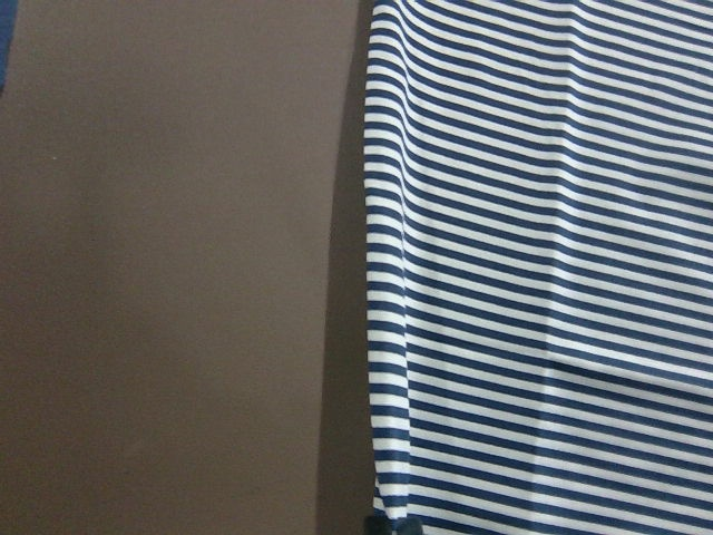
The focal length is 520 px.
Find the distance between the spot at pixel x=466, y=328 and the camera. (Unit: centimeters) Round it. By my estimate, the spot at pixel x=466, y=328 is 19 cm from the camera.
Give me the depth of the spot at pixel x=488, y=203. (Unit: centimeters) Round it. Looking through the camera, the spot at pixel x=488, y=203 is about 20 cm away.
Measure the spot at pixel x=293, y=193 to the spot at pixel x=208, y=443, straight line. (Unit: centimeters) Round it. The 3D distance between the spot at pixel x=293, y=193 and the spot at pixel x=208, y=443 comes to 9 cm.
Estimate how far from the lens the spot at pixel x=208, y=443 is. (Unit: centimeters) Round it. The distance from the camera to the spot at pixel x=208, y=443 is 18 cm.
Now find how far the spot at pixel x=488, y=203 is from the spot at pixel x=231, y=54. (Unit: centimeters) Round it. The real-world distance between the spot at pixel x=231, y=54 and the spot at pixel x=488, y=203 is approximately 12 cm.
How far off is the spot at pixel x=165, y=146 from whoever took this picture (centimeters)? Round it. Along the camera's viewing axis, the spot at pixel x=165, y=146 is 19 cm out.
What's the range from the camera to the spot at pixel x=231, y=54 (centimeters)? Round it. The estimated depth of the spot at pixel x=231, y=54 from the camera is 20 cm.
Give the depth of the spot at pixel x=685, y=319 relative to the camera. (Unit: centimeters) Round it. From the viewpoint of this photo, the spot at pixel x=685, y=319 is 20 cm away.
